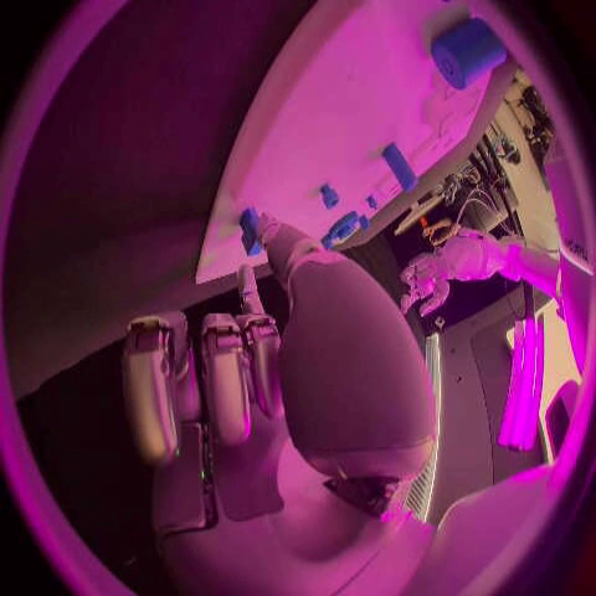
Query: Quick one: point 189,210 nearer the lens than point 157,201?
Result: No
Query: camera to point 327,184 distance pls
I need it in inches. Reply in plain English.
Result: About 5in.
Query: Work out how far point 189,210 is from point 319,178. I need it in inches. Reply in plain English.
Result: It's about 4in.
